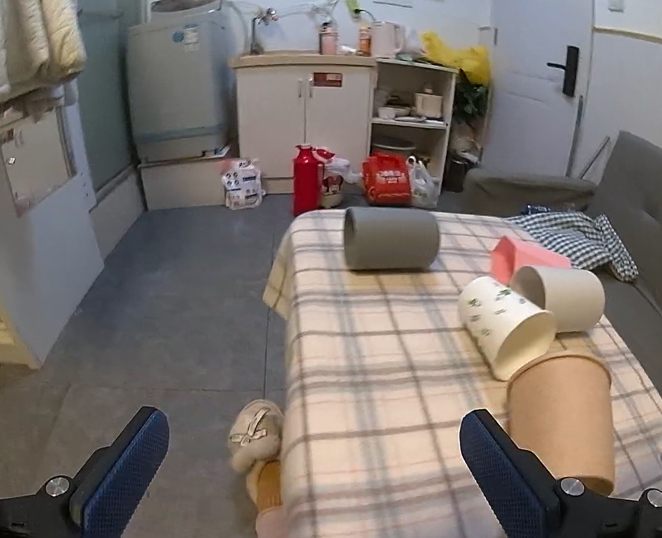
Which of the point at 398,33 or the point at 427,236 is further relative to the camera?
the point at 398,33

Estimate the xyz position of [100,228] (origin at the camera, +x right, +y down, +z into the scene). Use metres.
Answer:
(-1.021, -0.209, 1.347)

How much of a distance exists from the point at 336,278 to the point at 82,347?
99.8cm

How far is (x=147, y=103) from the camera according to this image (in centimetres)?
152.9

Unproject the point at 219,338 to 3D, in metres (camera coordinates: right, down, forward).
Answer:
(-0.334, 0.203, 1.011)

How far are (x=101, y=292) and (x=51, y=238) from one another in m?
0.320

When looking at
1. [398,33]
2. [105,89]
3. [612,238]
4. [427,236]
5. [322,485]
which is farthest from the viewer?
[398,33]

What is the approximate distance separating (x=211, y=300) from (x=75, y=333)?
51.4 cm

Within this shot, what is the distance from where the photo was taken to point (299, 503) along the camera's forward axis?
7.39 inches

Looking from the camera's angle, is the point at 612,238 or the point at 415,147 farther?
the point at 415,147

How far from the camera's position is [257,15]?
1.691 meters

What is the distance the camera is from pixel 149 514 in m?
0.536

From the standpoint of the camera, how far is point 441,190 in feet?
7.115

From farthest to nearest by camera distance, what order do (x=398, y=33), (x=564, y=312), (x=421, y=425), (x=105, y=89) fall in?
(x=398, y=33) → (x=105, y=89) → (x=564, y=312) → (x=421, y=425)

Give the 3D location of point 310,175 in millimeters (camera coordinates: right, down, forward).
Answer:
(-92, -439, 1624)

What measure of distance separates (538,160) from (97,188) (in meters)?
2.126

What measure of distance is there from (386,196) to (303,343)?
1.637 metres

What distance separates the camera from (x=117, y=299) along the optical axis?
114.7cm

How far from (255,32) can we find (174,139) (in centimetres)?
85.0

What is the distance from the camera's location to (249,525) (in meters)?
0.550

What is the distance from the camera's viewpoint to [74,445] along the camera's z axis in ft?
2.090

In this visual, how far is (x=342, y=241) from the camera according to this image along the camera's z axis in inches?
18.34

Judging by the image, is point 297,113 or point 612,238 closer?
point 612,238
